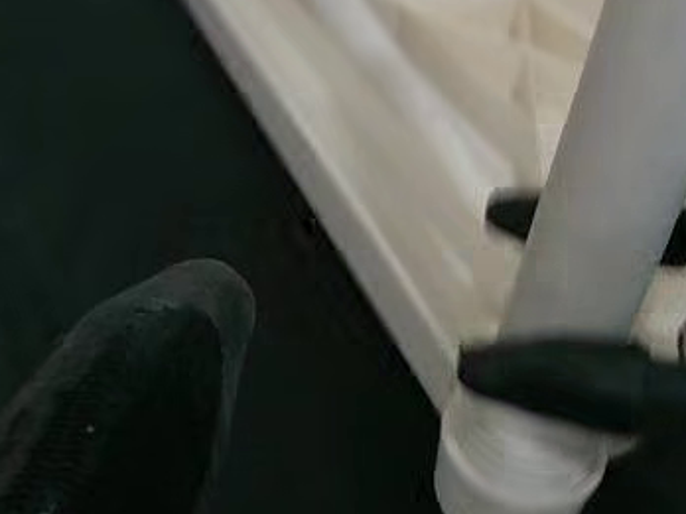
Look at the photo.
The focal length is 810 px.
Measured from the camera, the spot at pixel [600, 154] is 20.3 cm away.
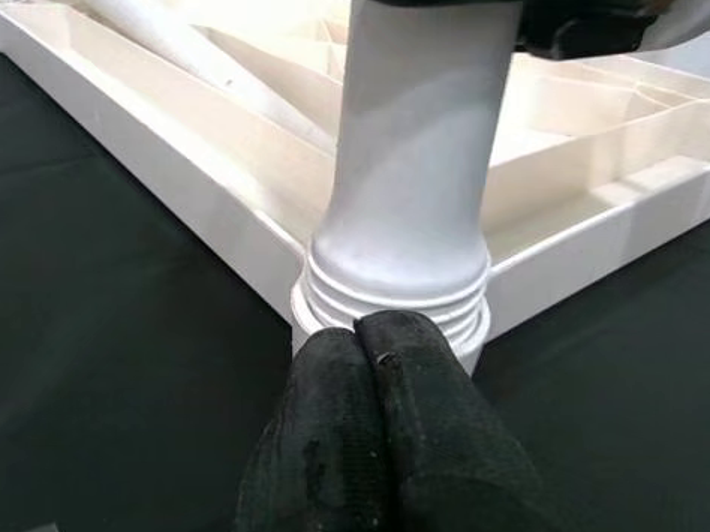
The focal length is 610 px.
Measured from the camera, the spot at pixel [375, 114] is 13.1 cm away.
